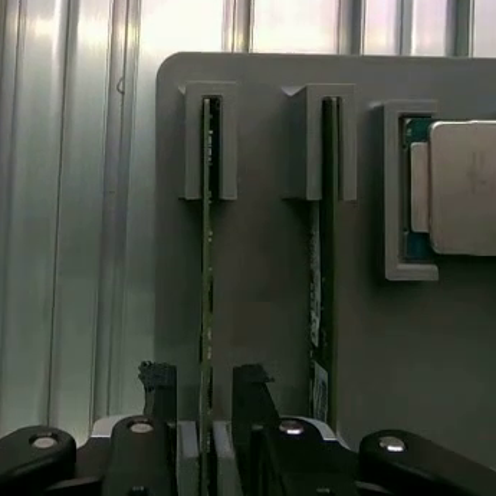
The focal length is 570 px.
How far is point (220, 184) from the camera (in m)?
0.168
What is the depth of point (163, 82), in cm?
19.2
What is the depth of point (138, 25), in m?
0.198
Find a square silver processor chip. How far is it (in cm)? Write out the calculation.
Location: (486, 178)
Edges: (488, 121), (488, 255)
Apparent span = 255 - 121 = 134 px
True span ~ 4.3 cm
Depth = focal length * true span / apparent span = 570 * 4.3 / 134 = 18.3 cm
